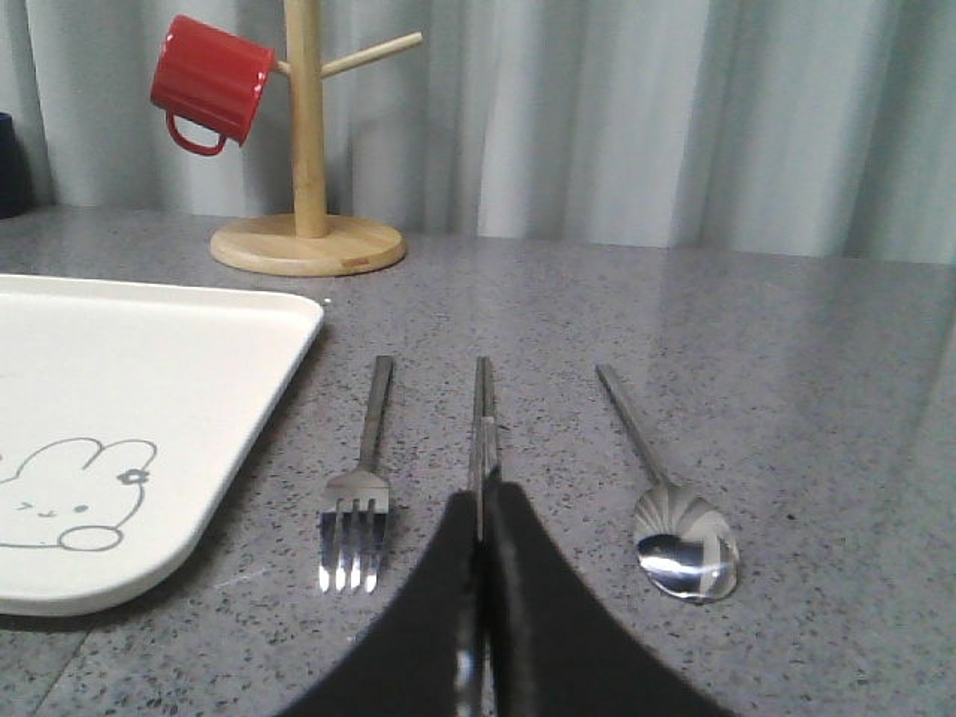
Could the gripper sweep through the whole right half of the photo and hit the spoon seen at (x=689, y=556)?
A: yes
B: no
-> A: yes
To close the horizontal gap between the spoon seen at (x=689, y=556) and the gripper by moving only the spoon seen at (x=689, y=556), should it be shifted right or left?
A: right
B: left
-> B: left
